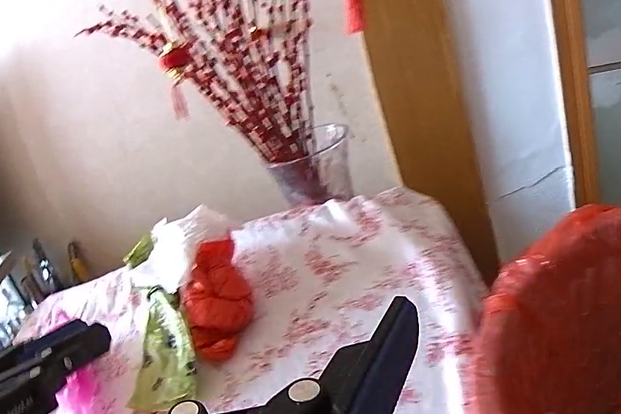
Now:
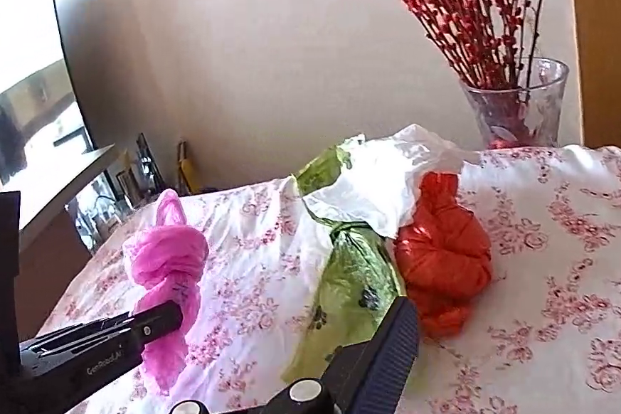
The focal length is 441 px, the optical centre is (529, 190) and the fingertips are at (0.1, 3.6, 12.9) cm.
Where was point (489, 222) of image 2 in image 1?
[263, 274]
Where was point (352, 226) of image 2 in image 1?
[155, 289]
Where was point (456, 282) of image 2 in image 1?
[220, 320]
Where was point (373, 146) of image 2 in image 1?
[168, 226]
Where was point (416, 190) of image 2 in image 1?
[192, 256]
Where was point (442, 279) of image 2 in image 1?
[210, 319]
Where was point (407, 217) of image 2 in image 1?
[186, 277]
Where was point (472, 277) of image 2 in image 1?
[230, 315]
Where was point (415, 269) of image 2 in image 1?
[193, 314]
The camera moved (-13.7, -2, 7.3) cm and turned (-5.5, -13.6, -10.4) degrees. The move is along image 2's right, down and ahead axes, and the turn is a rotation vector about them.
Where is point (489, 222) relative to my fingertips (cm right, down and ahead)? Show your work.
Same point in image 1: (263, 274)
Lens distortion: too large to triangulate
Depth by eye ~ 33.8 cm
Right of the camera = (x - centre x) * depth / focal length = (489 - 529) * 33.8 / 441 = -3.1 cm
Down from the camera = (y - centre y) * depth / focal length = (222 - 190) * 33.8 / 441 = 2.5 cm
Offset = (right, down, depth) - fingertips = (-3.1, 2.5, 33.8) - (0.1, 3.6, 12.9) = (-3.2, -1.1, 20.9) cm
If I closed now, would that point be between the fingertips? no
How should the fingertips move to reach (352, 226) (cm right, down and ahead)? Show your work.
Same point in image 1: (155, 289)
Lens distortion: too large to triangulate
Depth by eye ~ 26.1 cm
Right of the camera ~ -11.1 cm
Down from the camera ~ 2.2 cm
Offset = (right, down, depth) - fingertips = (-11.1, 2.2, 26.1) - (0.1, 3.6, 12.9) = (-11.2, -1.4, 13.2) cm
If I closed now, would that point be between the fingertips? no
